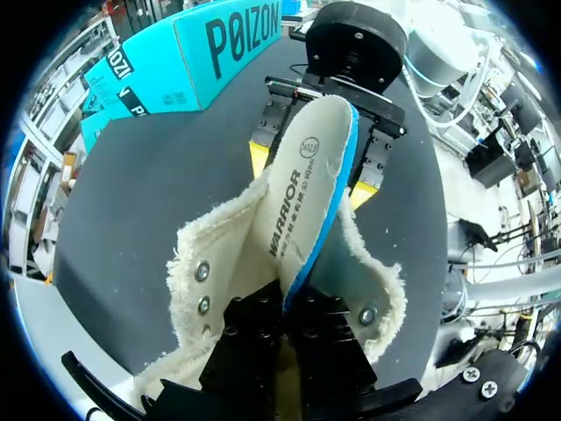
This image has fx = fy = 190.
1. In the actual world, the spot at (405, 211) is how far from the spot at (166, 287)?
~271 mm.
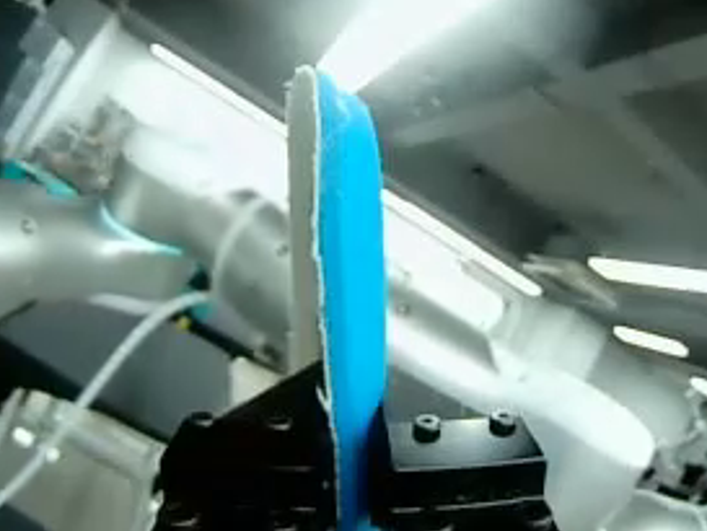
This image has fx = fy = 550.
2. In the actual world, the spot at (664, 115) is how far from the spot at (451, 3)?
~1664 mm.
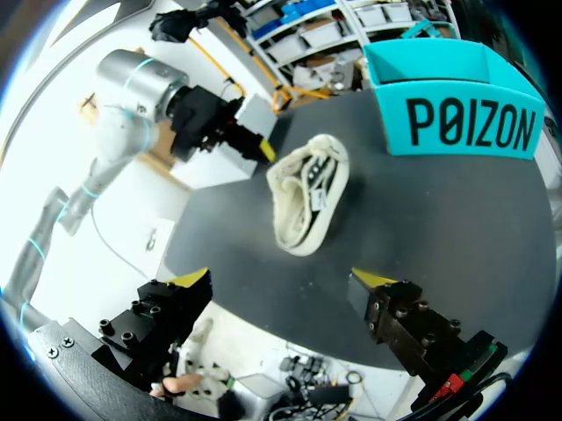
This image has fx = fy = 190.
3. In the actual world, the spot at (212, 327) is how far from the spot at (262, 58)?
~2992 mm.
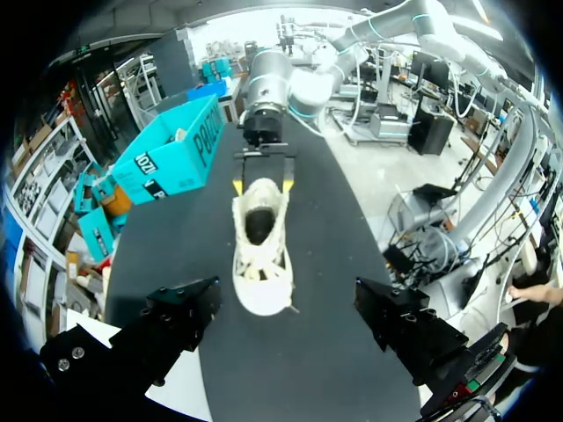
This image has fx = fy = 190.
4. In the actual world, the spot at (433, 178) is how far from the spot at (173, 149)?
~2213 mm.
